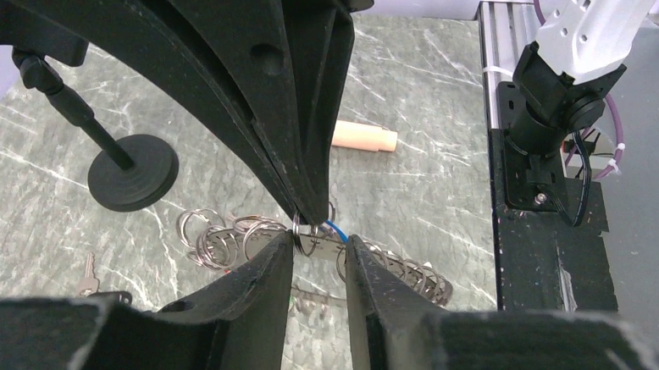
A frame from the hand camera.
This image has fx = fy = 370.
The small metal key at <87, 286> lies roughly 375mm from the fingertips.
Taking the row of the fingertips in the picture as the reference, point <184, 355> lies below it.
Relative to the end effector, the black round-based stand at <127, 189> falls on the left.
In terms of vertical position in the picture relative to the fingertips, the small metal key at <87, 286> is further down.
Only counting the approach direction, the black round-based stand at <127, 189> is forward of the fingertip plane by 204mm.
